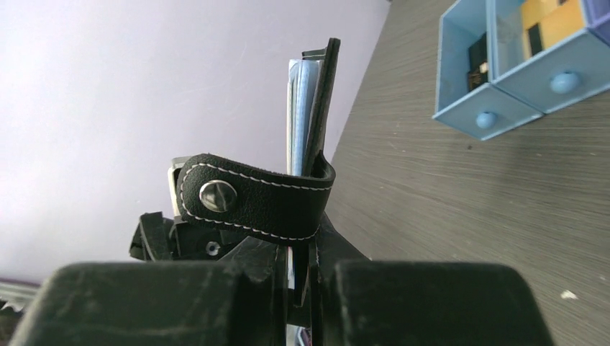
how far away is pixel <175, 242> from the camera in this shot
Use mm. 343 mm
what is distance of pixel <47, 317> to the camera
Use mm. 31 mm
Which is the more distant of pixel <533, 94> and pixel <309, 81>? pixel <533, 94>
what is distance of pixel <98, 96> to the camera
Use mm. 697 mm
